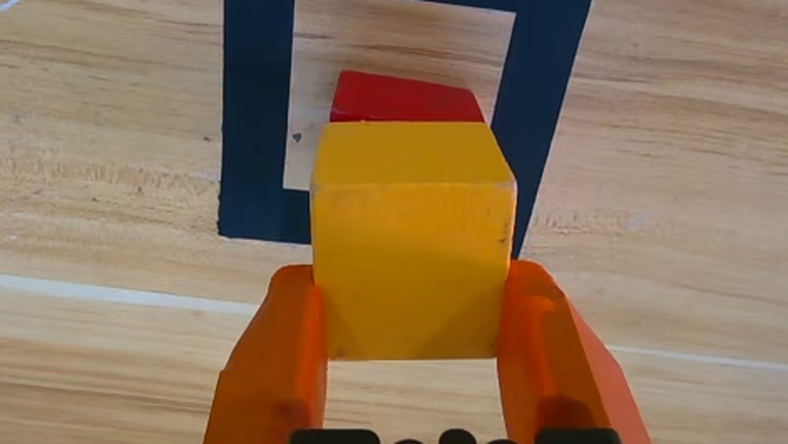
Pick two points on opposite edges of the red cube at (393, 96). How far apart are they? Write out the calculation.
Real size ≈ 4.1 cm
Endpoints: (335, 96), (474, 96)
Apparent size = 474 − 335 = 139 px
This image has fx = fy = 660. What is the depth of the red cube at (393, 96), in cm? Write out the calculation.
Distance from the camera = focal length × real size ÷ apparent size = 660 × 4.1 ÷ 139 = 19.5 cm
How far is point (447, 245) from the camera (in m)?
0.130
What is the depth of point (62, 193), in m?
0.214
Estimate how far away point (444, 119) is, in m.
0.176
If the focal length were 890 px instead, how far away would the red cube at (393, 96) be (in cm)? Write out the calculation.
Distance from the camera = focal length × real size ÷ apparent size = 890 × 4.1 ÷ 139 = 26.3 cm
